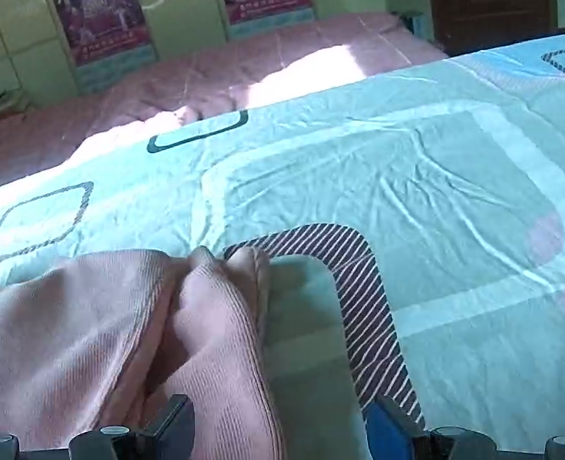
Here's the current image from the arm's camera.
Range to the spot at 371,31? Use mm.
1571 millimetres
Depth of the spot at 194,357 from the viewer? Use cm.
22.6 centimetres
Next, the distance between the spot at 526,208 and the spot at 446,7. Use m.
2.931 metres
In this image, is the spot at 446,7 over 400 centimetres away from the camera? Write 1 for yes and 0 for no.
0
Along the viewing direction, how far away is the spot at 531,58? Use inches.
19.6 inches
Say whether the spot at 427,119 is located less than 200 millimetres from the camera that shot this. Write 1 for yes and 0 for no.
0
